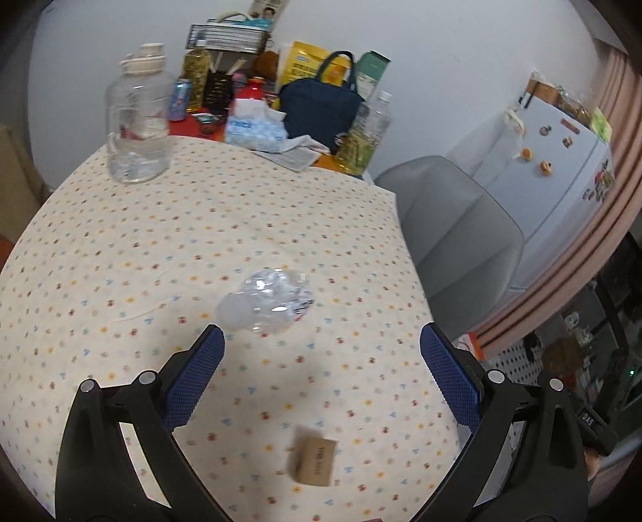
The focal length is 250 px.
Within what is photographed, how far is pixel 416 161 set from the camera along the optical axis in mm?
636

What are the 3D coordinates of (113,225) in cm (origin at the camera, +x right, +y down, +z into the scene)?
(-28.4, -4.4, 24.7)

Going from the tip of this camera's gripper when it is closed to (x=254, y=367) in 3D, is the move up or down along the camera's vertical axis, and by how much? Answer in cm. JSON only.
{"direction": "down", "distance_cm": 7.3}

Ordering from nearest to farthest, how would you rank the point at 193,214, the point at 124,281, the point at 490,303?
1. the point at 124,281
2. the point at 193,214
3. the point at 490,303

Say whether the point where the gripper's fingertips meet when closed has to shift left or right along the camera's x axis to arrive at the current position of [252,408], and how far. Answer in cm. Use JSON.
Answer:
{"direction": "left", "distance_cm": 6.3}

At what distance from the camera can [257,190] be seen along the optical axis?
0.41 metres

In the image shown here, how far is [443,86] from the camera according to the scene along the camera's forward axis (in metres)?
0.77

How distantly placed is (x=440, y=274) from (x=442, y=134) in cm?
73.5

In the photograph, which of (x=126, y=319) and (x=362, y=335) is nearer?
(x=126, y=319)

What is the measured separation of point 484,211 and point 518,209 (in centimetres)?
51.2

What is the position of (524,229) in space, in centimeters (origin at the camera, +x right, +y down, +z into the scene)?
(87.6, -12.0, 79.4)

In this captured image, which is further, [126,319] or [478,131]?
[478,131]

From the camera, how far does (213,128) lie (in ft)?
1.72

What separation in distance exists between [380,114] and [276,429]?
61.1cm

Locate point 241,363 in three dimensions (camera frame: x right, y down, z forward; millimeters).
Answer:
(-78, 104, 217)

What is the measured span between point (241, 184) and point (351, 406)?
380 millimetres

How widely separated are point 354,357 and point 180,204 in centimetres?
32.0

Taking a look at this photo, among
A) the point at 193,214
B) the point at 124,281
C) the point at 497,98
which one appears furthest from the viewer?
the point at 497,98

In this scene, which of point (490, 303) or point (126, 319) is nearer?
point (126, 319)

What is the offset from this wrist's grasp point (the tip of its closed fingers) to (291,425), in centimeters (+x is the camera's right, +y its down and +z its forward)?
(-2.8, 12.3, 6.1)

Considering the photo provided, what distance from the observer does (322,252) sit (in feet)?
1.20

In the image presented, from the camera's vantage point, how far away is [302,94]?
524mm

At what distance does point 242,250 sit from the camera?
0.31 meters

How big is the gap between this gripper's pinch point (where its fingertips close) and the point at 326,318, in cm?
16.6

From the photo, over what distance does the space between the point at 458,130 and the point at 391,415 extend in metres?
1.19

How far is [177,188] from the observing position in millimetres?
337

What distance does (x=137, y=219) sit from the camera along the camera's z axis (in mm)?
271
